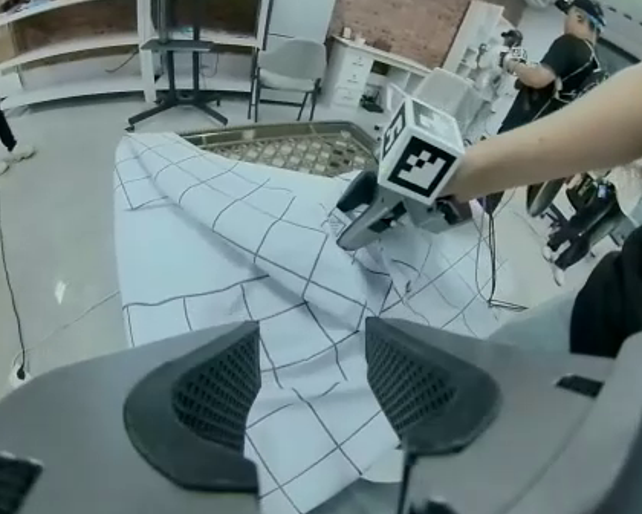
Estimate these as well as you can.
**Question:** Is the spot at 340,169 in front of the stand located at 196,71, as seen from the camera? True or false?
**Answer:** True.

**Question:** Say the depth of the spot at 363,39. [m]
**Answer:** The depth is 1.892 m.

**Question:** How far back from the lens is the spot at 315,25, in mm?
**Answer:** I'd estimate 1352 mm.

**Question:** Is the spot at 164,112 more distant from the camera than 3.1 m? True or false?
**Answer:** False.

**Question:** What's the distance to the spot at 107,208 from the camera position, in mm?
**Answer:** Looks like 939 mm.

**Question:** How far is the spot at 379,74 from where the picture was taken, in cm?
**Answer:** Close to 221.9 cm.

